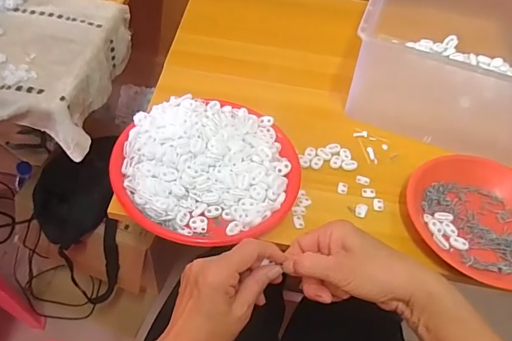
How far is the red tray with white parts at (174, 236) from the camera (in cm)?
54.8
